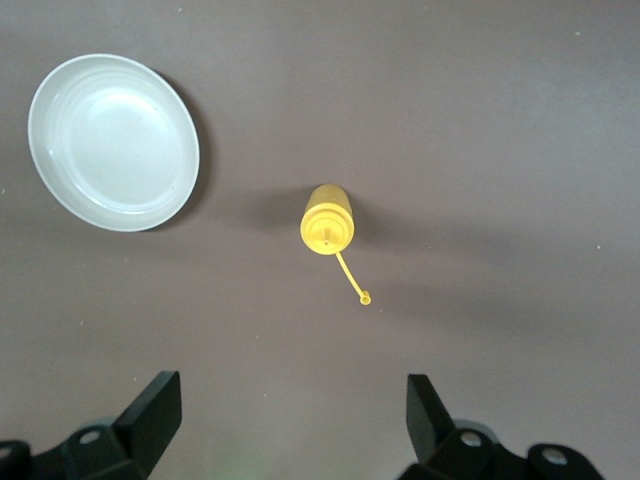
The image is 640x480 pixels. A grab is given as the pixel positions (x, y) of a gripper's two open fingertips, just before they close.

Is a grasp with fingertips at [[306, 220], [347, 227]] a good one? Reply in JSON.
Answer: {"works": false, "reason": "too_narrow"}

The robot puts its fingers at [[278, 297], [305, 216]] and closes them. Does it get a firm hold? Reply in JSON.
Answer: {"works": false, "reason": "finger_hits_object"}

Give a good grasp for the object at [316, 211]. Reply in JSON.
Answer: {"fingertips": [[291, 219], [363, 228]]}

